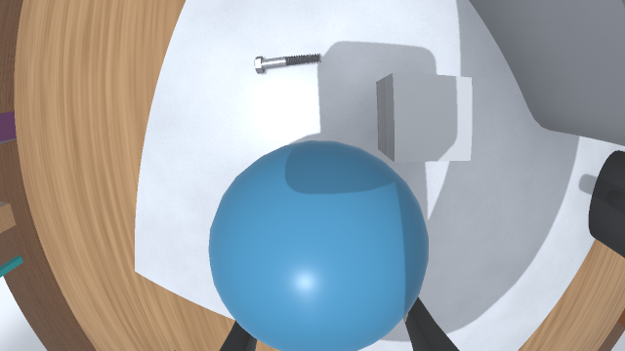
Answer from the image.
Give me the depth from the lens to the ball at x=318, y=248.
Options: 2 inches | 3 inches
2 inches
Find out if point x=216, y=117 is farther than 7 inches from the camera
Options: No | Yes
No
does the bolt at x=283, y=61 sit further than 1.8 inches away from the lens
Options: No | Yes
Yes
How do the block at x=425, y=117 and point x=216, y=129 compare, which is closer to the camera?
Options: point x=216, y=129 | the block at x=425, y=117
the block at x=425, y=117
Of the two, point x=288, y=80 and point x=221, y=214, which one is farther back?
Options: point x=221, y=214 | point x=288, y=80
point x=288, y=80
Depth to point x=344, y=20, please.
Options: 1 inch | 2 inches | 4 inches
4 inches
